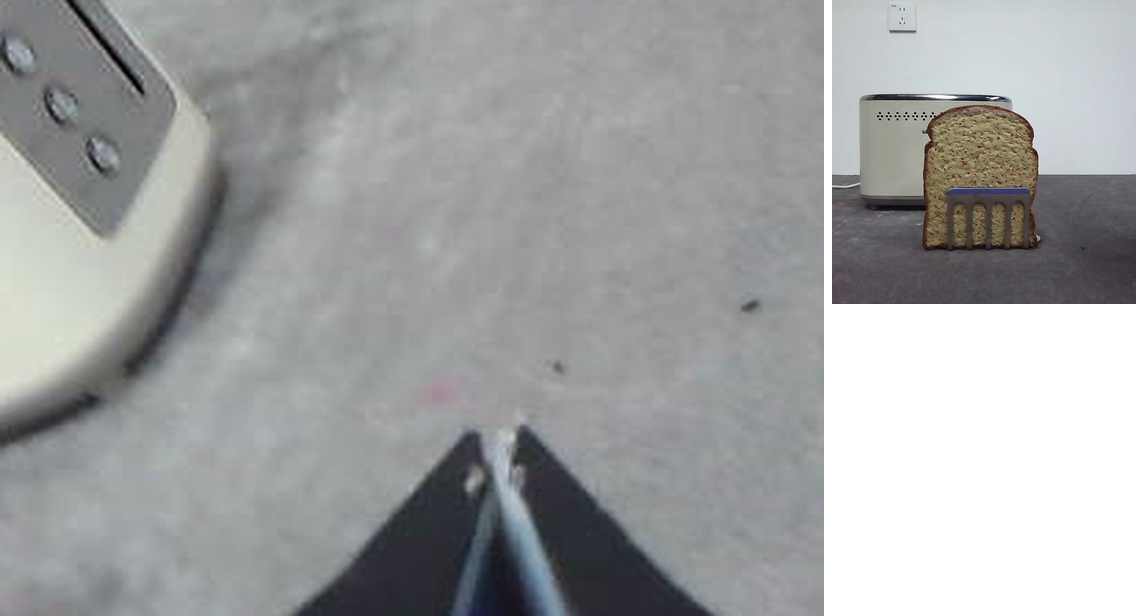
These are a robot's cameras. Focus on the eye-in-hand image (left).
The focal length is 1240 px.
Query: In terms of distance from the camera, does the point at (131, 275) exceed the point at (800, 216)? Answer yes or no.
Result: yes
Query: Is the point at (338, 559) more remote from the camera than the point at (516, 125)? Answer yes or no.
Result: no
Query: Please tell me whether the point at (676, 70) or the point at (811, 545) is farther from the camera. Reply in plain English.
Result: The point at (676, 70) is the more distant one.
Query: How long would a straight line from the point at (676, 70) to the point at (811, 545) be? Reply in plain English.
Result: ~18.8 cm
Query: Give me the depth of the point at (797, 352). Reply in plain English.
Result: 28.5 cm.
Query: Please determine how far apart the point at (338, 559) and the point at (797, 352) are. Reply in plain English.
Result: It comes to 12.4 cm.
